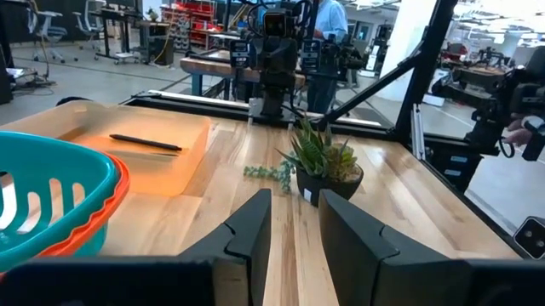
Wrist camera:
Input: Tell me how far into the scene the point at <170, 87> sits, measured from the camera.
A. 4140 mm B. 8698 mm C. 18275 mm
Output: A
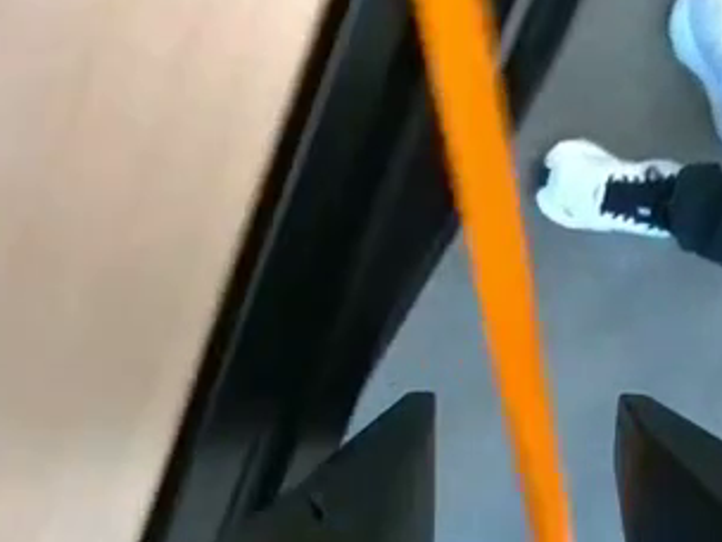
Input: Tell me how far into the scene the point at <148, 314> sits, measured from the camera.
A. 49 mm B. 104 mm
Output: B
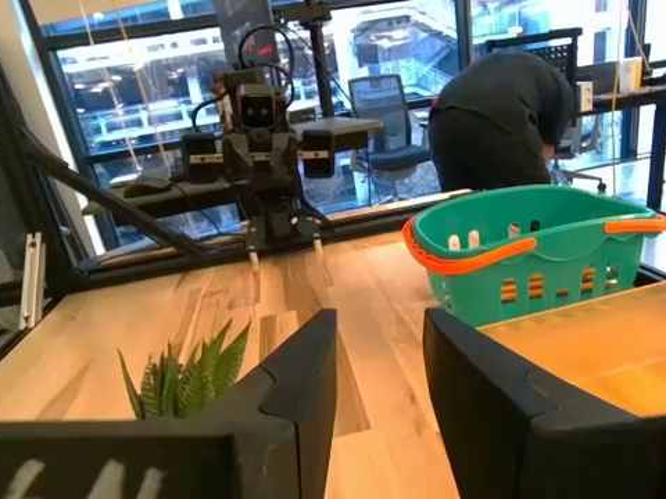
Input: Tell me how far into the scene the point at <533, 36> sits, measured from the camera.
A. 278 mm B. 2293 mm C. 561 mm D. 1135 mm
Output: B
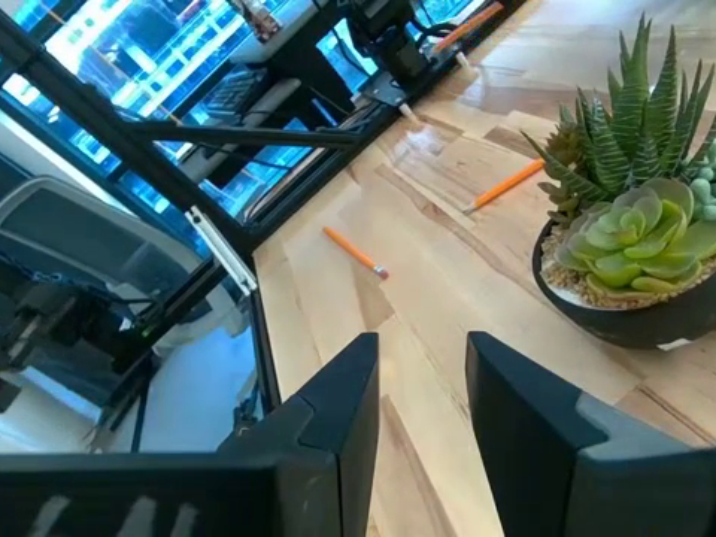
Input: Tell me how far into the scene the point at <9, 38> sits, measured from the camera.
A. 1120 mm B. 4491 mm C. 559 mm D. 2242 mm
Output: C
